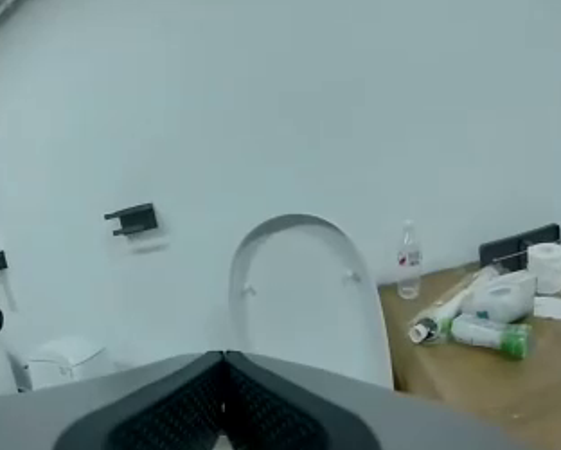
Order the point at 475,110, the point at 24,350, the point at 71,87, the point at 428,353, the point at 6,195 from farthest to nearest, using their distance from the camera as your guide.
the point at 24,350, the point at 6,195, the point at 71,87, the point at 475,110, the point at 428,353

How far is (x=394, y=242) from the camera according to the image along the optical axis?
86.1cm

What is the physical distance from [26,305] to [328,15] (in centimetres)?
204.4

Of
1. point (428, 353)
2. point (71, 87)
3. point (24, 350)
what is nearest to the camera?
point (428, 353)

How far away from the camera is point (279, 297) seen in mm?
670

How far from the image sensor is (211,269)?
94.9cm

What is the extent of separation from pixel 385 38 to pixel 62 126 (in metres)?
1.343

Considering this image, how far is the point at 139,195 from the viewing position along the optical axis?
3.105 ft

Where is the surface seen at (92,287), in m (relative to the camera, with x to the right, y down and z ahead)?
(-0.839, 0.288, 1.033)

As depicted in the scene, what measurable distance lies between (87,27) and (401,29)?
50.30 inches

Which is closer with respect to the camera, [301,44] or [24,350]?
[301,44]

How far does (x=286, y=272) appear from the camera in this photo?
2.187 ft

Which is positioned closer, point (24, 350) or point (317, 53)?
point (317, 53)

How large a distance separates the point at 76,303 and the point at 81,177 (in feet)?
2.027

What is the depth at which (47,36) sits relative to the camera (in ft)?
2.901

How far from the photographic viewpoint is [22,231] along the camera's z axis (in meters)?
1.060

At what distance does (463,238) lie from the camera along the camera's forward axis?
833 mm

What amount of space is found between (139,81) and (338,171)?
812 mm

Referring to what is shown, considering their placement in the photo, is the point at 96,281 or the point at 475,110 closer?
the point at 475,110

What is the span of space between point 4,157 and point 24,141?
0.223 metres

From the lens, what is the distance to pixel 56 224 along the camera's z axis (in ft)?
3.344

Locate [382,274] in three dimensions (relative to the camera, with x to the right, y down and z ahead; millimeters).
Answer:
(334, 160, 880)

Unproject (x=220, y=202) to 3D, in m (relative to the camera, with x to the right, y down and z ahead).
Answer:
(-0.205, -0.077, 0.911)
